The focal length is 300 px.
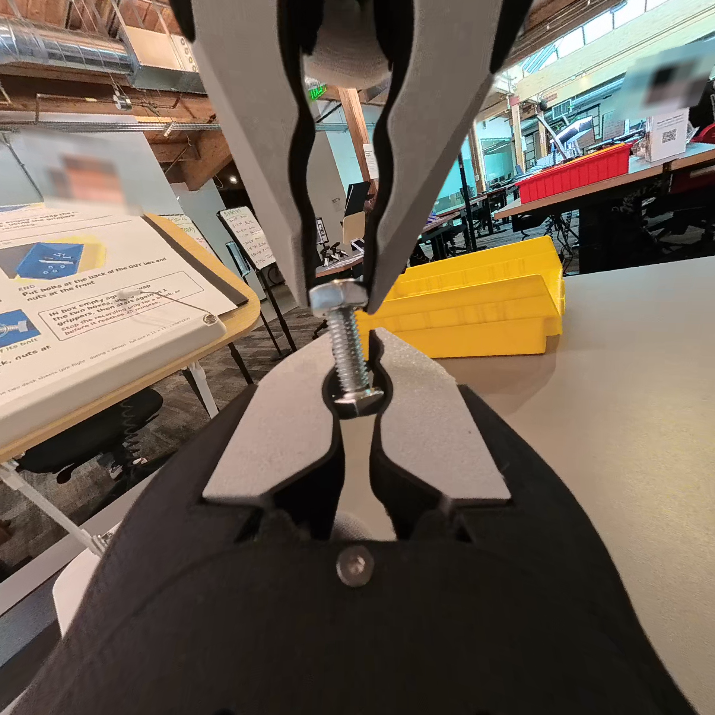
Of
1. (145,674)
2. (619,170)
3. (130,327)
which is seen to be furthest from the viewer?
(619,170)

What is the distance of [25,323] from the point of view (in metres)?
0.24

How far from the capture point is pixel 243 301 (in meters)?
0.33

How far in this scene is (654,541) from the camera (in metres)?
0.17

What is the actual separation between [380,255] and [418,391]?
0.135ft

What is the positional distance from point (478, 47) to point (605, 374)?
1.087 feet

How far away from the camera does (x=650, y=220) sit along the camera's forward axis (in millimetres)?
2119

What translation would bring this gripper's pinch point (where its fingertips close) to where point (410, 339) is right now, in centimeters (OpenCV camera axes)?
(7.8, -1.7, 29.8)

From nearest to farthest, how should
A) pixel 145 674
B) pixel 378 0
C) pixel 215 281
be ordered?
pixel 145 674
pixel 378 0
pixel 215 281

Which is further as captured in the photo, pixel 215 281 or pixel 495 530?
pixel 215 281

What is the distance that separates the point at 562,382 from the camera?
0.31 metres

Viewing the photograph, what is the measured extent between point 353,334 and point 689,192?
2.53 meters

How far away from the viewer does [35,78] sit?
103.36 inches

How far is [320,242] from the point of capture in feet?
11.78

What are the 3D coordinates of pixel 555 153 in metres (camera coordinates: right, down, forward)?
(2.131, -2.187, 3.224)

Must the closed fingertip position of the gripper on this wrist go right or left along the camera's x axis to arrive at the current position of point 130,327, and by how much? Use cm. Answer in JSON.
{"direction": "left", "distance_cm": 20.4}

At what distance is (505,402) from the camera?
0.31 m

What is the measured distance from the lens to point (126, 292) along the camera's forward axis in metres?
0.29

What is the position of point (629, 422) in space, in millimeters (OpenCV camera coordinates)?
(219, 52, 242)

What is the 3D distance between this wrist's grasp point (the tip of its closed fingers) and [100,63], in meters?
3.73

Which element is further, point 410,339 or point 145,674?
point 410,339

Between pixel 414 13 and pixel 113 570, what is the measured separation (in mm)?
121

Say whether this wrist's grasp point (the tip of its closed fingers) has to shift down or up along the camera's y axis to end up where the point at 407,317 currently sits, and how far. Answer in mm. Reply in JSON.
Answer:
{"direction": "up", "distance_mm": 45}

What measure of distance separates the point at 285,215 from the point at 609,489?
256 mm

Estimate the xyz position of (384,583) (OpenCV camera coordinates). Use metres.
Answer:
(0.004, 0.035, 0.047)
